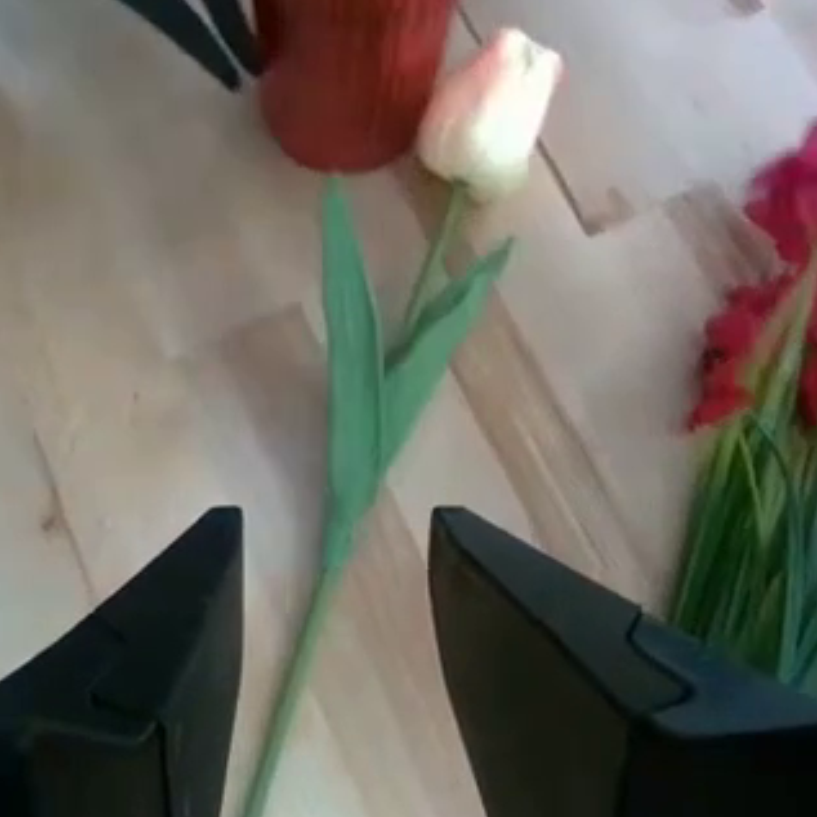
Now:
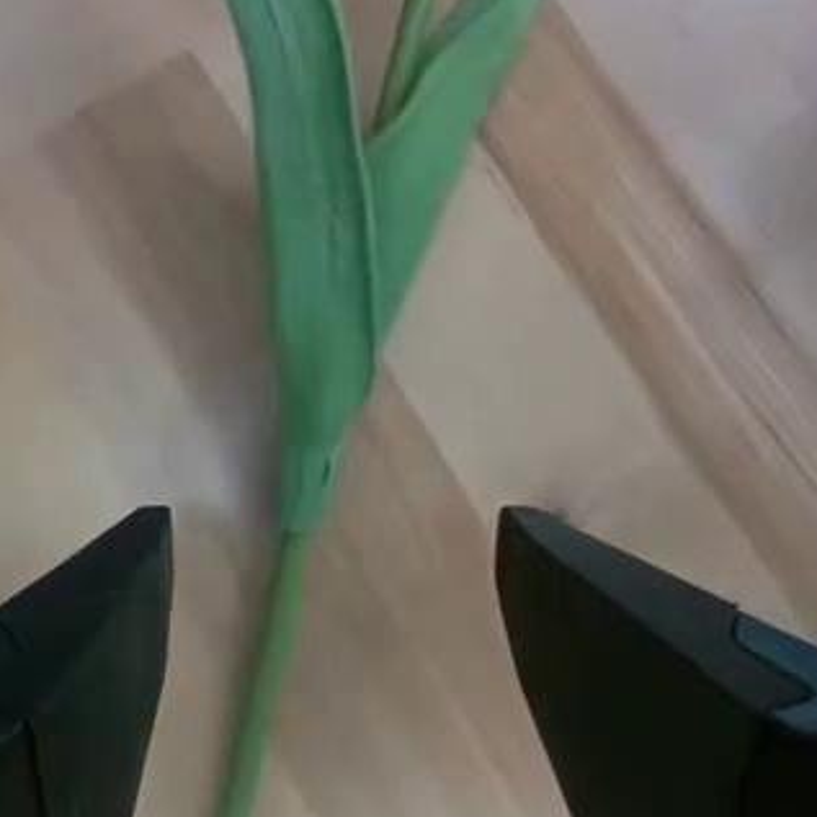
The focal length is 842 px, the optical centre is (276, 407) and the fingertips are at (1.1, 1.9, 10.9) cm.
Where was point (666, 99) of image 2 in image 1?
[552, 353]
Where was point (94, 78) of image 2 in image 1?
[246, 312]
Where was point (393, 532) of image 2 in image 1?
[383, 577]
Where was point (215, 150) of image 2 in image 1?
[306, 358]
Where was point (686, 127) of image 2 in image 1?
[561, 371]
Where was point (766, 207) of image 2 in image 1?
[600, 418]
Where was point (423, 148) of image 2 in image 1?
[417, 378]
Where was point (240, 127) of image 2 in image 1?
[320, 348]
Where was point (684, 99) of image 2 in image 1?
[561, 354]
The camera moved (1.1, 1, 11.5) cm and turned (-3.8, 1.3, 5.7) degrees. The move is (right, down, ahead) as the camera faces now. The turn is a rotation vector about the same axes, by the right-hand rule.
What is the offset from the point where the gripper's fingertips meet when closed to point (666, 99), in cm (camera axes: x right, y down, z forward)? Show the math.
In image 1: (552, 353)
Lens distortion: small
With the camera's turn undone = (552, 353) rotated by (3.8, -1.3, -5.7) degrees = (524, 271)
Shift in y = 271 - 99 = 172 px
Pixels from centre = 271 - 407 = -136 px
Depth = (focal length × move down - pixels from centre × move ahead) / shift = (842 × 1 - (-136) × 11.5) / 172 = (842 - (-1564)) / 172 = 2406 / 172 = 14.0 cm
Right of the camera = (x - centre x) × depth / focal length = (666 - 276) × 14.0 / 842 = 6.5 cm
Down from the camera = (y - centre y) × depth / focal length = (99 - 407) × 14.0 / 842 = -5.1 cm
From the fingertips = (right, down, depth) - fingertips = (6.5, -5.1, 14.0) - (1.1, 1.9, 10.9) = (5.4, -7.0, 3.1) cm
Between the fingers? no
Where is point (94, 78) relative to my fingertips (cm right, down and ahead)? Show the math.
In image 1: (246, 312)
Lens distortion: small
With the camera's turn undone = (246, 312) rotated by (3.8, -1.3, -5.7) degrees = (214, 259)
Shift in y = 259 - 78 = 181 px
Pixels from centre = 259 - 407 = -148 px
Depth = (focal length × move down - pixels from centre × move ahead) / shift = (842 × 1 - (-148) × 11.5) / 181 = (842 - (-1702)) / 181 = 2544 / 181 = 14.1 cm
Right of the camera = (x - centre x) × depth / focal length = (94 - 276) × 14.1 / 842 = -3.0 cm
Down from the camera = (y - centre y) × depth / focal length = (78 - 407) × 14.1 / 842 = -5.5 cm
From the fingertips = (right, down, depth) - fingertips = (-3.0, -5.5, 14.1) - (1.1, 1.9, 10.9) = (-4.1, -7.4, 3.2) cm
Between the fingers? no
